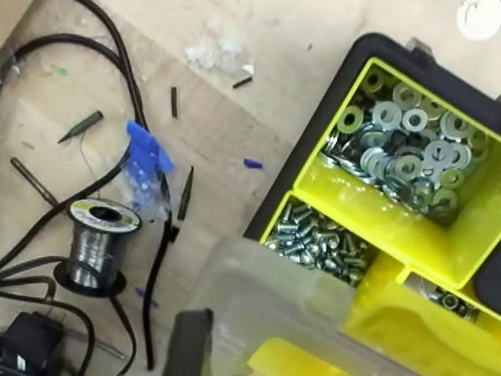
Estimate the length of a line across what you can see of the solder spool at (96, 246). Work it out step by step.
Physical size ~ 7.2 cm
Endpoints: (85, 294), (108, 201)
Size in the image = sqrt((108 - 85)**2 + (294 - 201)**2) = 96 px
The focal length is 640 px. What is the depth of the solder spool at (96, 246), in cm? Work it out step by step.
Distance from the camera = focal length * physical size / size in the image = 640 * 7.2 / 96 = 48.0 cm
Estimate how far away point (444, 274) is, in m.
0.365
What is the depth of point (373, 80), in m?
0.402
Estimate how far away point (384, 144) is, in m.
0.423
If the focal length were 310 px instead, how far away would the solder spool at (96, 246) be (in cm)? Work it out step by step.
Distance from the camera = focal length * physical size / size in the image = 310 * 7.2 / 96 = 23.2 cm
